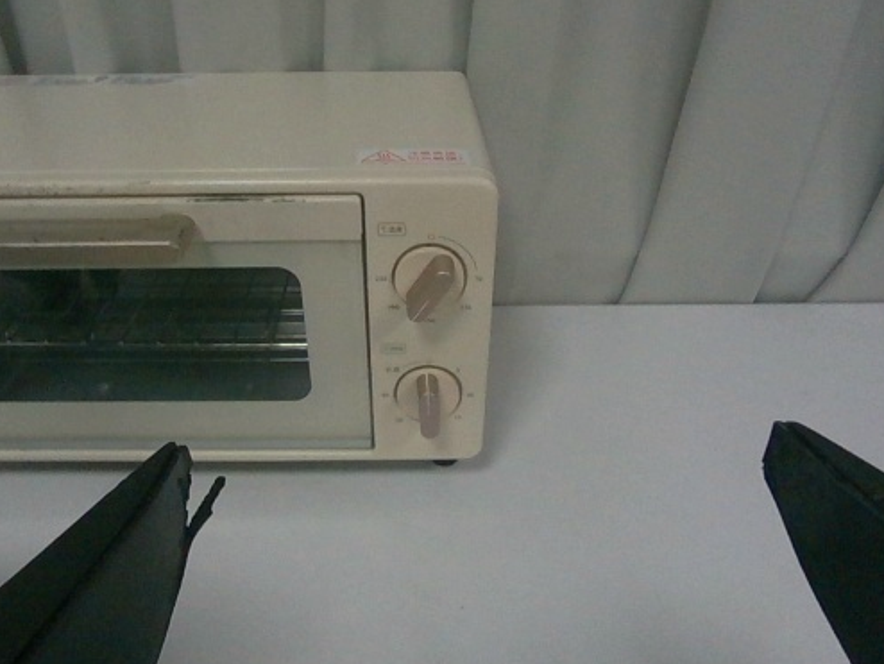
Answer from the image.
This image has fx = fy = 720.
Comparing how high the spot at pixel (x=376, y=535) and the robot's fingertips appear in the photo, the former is lower.
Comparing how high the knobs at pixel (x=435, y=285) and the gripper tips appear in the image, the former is higher.
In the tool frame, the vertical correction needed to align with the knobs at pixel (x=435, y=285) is 0.103 metres down.
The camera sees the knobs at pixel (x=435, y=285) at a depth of 0.347 metres.
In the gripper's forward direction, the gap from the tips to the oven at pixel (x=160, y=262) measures 0.204 metres.
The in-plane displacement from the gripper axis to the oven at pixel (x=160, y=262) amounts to 0.112 metres to the left and 0.079 metres down.
